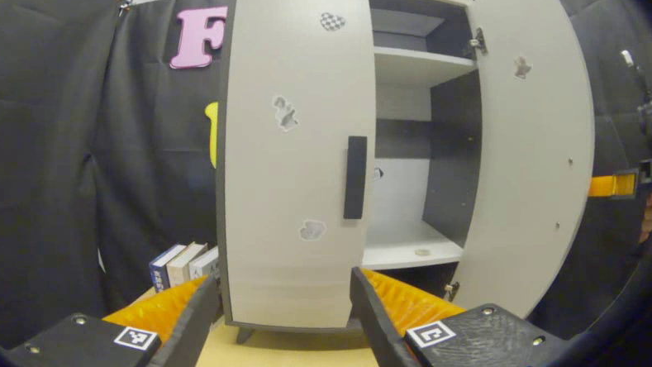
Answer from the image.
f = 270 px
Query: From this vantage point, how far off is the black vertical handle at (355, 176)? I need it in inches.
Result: 16.4 in
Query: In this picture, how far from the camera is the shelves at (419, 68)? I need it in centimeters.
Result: 52.7 cm
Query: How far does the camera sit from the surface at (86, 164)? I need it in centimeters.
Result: 72.0 cm
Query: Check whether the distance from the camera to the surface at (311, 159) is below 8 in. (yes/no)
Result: no
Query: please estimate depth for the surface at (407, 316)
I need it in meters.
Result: 0.106 m
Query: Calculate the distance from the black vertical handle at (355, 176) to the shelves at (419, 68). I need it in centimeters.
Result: 34.5 cm
